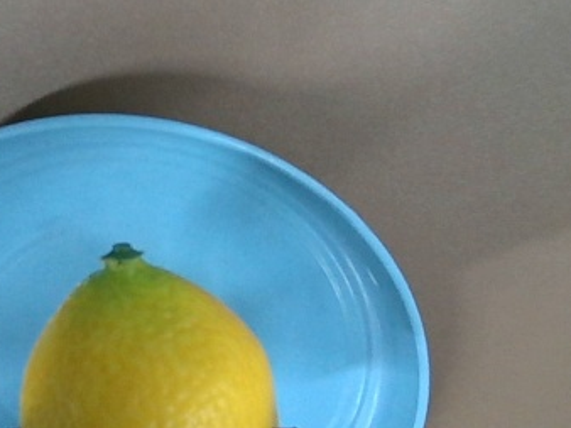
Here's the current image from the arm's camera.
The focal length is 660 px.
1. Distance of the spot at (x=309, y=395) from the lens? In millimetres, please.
233
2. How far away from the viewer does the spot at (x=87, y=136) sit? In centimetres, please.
18
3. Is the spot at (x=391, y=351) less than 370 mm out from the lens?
Yes.
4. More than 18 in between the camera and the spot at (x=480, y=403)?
No.
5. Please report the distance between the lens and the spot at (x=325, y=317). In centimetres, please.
22
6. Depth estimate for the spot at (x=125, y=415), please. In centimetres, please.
13
